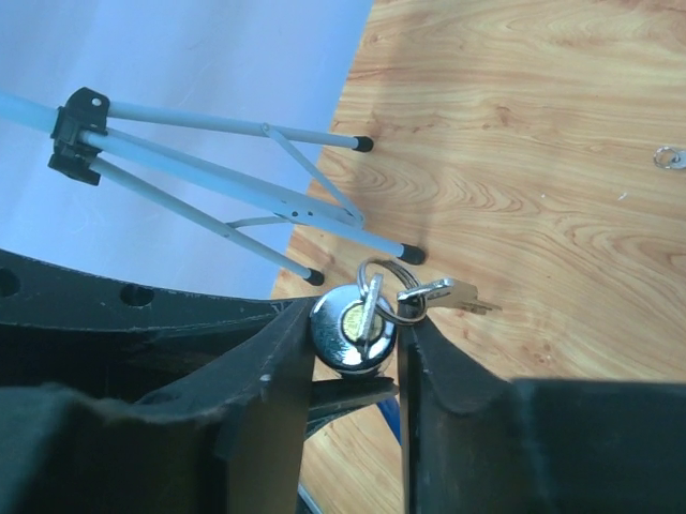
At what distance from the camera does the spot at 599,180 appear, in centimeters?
Roughly 35.0 cm from the viewpoint.
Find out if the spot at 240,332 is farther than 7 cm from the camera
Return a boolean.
true
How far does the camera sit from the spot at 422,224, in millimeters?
Estimated at 485 mm.
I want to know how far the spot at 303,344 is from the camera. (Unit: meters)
I'd estimate 0.132 m.
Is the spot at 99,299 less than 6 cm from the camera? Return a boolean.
false
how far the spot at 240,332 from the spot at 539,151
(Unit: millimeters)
Estimated: 344 mm.
